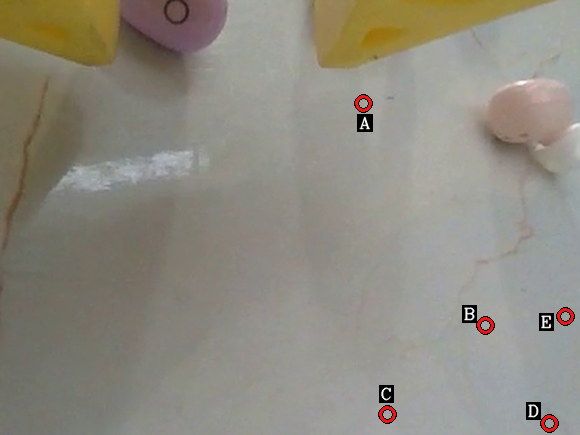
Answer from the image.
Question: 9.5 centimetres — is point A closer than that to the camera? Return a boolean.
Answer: False

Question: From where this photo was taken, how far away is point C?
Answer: 9.5 centimetres.

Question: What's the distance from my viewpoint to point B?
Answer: 11.7 centimetres.

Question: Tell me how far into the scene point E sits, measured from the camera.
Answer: 13.0 centimetres.

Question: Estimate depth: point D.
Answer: 11.2 centimetres.

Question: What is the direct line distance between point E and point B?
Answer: 2.4 centimetres.

